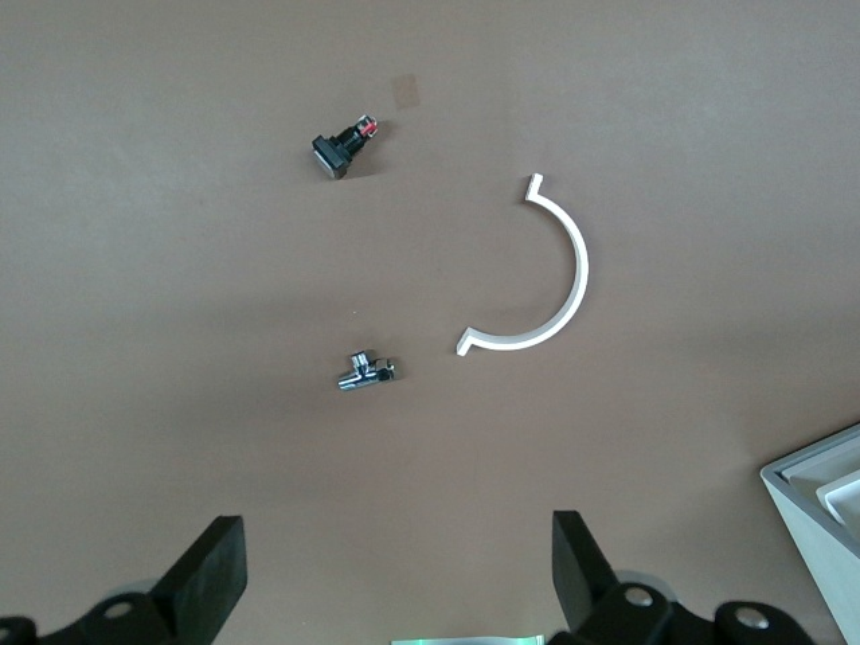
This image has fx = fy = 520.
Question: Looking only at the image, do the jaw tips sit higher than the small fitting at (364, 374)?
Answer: No.

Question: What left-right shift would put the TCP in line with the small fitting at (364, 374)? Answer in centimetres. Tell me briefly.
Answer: From here, 6.3 cm left.

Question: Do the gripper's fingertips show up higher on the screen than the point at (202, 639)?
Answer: Yes.

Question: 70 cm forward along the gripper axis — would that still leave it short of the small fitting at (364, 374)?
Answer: No

